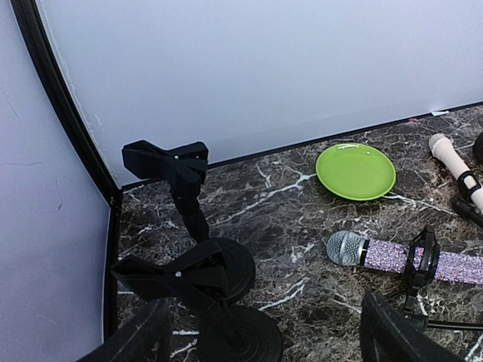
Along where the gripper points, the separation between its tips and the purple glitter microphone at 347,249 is 215 millimeters.
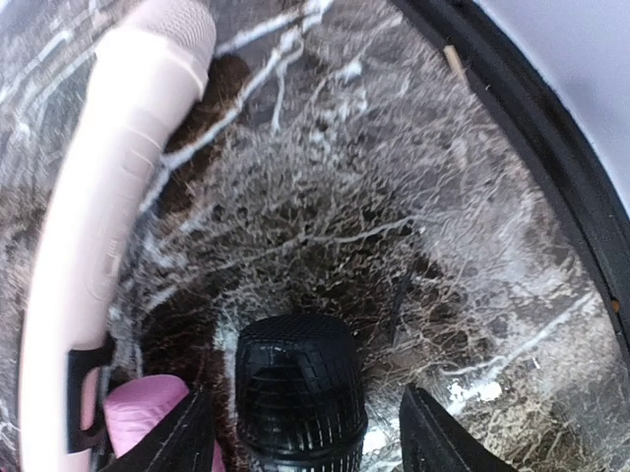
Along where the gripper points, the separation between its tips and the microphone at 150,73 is 53 millimeters.
